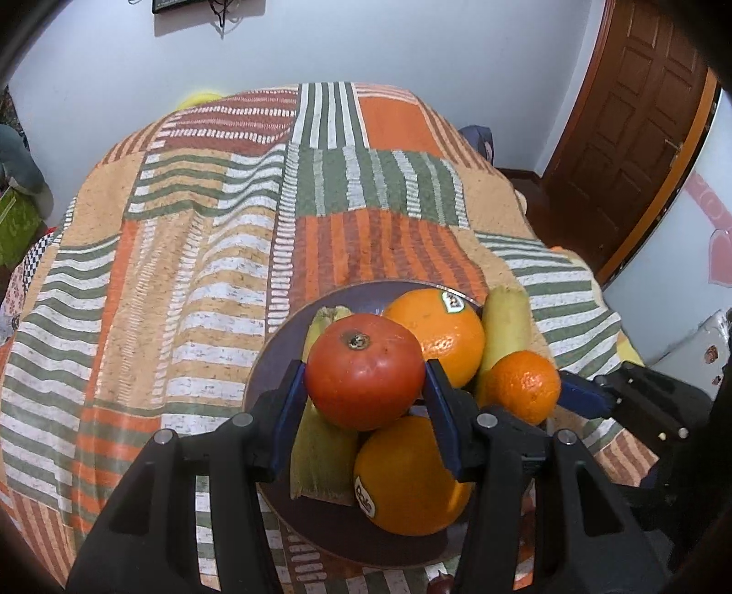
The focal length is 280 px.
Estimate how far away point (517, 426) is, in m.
0.07
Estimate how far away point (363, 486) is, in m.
0.10
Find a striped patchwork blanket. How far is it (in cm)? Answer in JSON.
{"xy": [232, 211], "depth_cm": 24.6}
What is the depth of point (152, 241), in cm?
21.1
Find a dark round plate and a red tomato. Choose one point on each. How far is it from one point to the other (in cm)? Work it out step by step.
Dark round plate: pixel (341, 531), depth ≈ 11.2 cm
Red tomato: pixel (364, 370), depth ≈ 9.7 cm
Offset across the image ≈ 10.3 cm
Depth offset = 11.2 − 9.7 = 1.5 cm
Distance = √(offset across the image² + depth offset²) = √(10.3² + 1.5²) = 10.4 cm
